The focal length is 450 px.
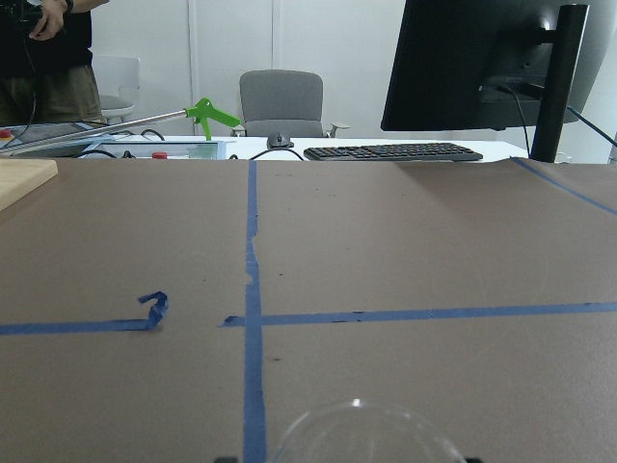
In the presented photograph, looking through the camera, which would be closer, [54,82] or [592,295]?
[592,295]

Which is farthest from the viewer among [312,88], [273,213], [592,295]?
[312,88]

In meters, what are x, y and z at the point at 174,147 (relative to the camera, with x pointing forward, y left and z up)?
(1.006, 0.304, 0.187)

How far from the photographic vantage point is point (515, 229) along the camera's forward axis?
438 mm

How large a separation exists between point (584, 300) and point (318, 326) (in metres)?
0.196

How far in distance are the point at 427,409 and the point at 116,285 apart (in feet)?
0.709

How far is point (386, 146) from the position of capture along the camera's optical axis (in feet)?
3.894

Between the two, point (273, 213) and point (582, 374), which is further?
point (273, 213)

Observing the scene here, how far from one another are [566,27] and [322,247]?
1.942 feet

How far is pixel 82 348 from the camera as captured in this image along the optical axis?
0.243 metres

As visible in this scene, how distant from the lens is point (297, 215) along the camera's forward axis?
1.470 ft

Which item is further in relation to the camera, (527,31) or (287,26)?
(287,26)

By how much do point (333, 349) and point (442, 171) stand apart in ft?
1.457

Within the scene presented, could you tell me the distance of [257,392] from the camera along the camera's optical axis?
22.0cm

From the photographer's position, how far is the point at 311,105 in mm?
2358

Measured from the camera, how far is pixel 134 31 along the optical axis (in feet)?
7.339

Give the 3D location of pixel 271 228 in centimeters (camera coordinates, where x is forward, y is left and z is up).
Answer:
(41.3, 3.5, 0.2)

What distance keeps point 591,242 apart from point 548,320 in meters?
0.171

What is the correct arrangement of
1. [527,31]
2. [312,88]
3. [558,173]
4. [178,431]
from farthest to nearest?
[312,88] → [527,31] → [558,173] → [178,431]

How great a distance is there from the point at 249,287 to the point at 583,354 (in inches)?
8.32

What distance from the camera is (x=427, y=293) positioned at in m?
0.316

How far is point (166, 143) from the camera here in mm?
1033

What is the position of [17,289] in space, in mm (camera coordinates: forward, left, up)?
(295, 194, -40)
